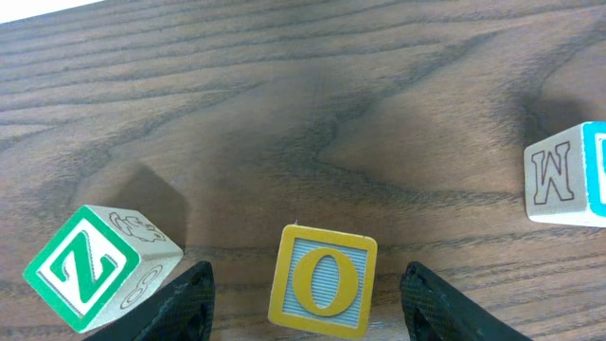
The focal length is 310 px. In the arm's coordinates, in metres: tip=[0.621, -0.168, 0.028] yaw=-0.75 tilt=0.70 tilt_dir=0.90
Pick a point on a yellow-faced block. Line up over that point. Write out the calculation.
Yellow-faced block: pixel (327, 259)
Spot straight below the gripper: (302, 279)
Offset right in the image: about 0.008 m
Offset up in the image: about 0.006 m
Image right, in the arm's axes = (cos(yaw), sin(yaw)) = (cos(-0.75), sin(-0.75)) = (0.732, -0.682)
Image up, in the arm's axes = (-sin(yaw), cos(yaw)) = (0.682, 0.732)
Move = offset right * image right + offset up * image up = 0.008 * (0.732, -0.682) + 0.006 * (0.682, 0.732) = (0.010, -0.001) m
New position = tip + move = (0.621, -0.168) + (0.010, -0.001) = (0.631, -0.169) m
Distance to move = sqrt(0.010^2 + (-0.001)^2) = 0.010 m
Lined up to begin with (within 0.02 m)? 0.010 < 0.02, so yes
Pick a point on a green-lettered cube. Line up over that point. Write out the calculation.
Green-lettered cube: pixel (104, 263)
Spot straight below the gripper: (302, 279)
Offset right in the image: about -0.064 m
Offset up in the image: about 0.004 m
Image right, in the arm's axes = (cos(yaw), sin(yaw)) = (cos(-0.75), sin(-0.75)) = (0.732, -0.682)
Image up, in the arm's axes = (-sin(yaw), cos(yaw)) = (0.682, 0.732)
Move = offset right * image right + offset up * image up = -0.064 * (0.732, -0.682) + 0.004 * (0.682, 0.732) = (-0.044, 0.047) m
New position = tip + move = (0.621, -0.168) + (-0.044, 0.047) = (0.577, -0.121) m
Distance to move = sqrt((-0.044)^2 + 0.047^2) = 0.064 m
Lined up to begin with (within 0.02 m)? 0.064 >= 0.02, so no
